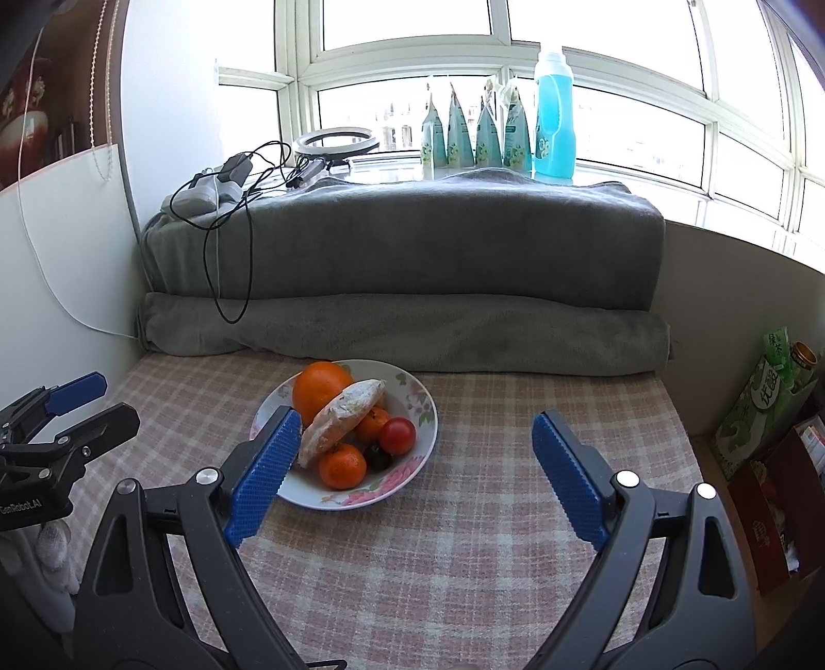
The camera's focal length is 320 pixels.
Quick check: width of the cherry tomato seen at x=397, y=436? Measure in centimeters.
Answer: 3.1 cm
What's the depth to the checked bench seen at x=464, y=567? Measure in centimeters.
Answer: 18.4 cm
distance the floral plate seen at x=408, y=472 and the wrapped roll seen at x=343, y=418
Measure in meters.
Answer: 0.068 m
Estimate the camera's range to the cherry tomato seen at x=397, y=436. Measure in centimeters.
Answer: 25.4 cm
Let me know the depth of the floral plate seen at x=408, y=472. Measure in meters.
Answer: 0.234 m
